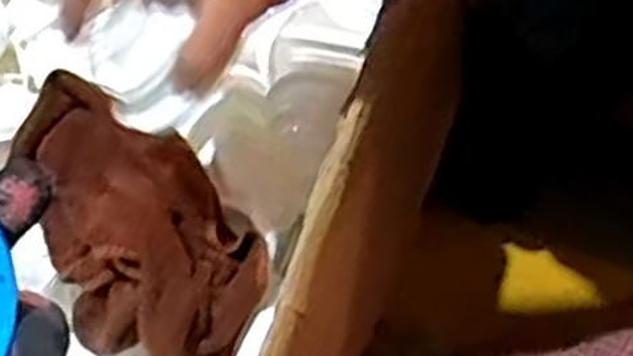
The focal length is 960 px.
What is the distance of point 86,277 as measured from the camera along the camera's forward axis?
50.2cm

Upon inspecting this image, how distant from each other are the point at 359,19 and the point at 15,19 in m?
0.24

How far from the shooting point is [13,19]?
2.072ft

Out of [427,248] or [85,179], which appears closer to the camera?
[85,179]

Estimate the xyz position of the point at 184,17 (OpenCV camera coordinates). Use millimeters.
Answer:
(-56, -68, 406)

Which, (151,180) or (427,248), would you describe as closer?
(151,180)

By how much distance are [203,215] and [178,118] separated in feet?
0.34

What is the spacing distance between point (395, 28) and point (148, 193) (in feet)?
0.50

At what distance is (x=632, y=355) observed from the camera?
21.42 inches

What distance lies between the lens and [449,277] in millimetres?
819

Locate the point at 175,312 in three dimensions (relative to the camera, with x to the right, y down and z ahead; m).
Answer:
(-0.071, 0.067, 0.484)

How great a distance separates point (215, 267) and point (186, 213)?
32mm

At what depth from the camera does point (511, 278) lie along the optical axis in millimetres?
844

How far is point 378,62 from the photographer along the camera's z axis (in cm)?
45.8

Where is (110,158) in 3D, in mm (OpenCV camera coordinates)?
(-111, -11, 515)

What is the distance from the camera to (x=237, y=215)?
1.740 feet

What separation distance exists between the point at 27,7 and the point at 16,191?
15.57 inches

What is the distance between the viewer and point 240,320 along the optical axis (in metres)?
0.50

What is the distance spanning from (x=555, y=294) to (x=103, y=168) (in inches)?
18.46

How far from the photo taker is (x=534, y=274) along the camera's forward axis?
2.763ft

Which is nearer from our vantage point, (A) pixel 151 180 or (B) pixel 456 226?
(A) pixel 151 180
